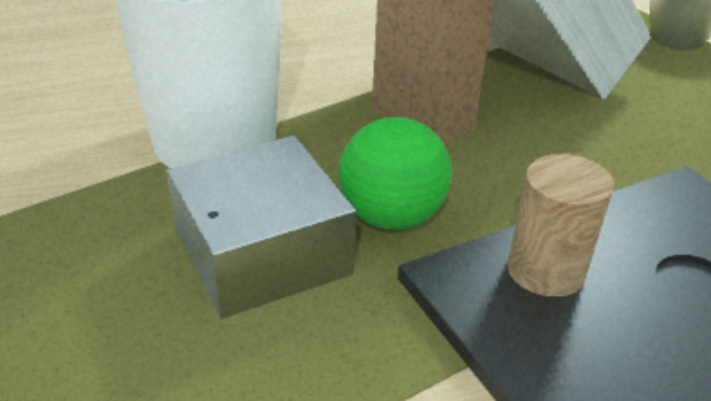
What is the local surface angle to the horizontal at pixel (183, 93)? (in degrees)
86
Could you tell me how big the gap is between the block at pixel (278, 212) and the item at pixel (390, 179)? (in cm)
1.0
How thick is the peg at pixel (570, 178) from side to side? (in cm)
3.6
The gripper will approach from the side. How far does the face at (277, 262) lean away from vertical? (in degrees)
0
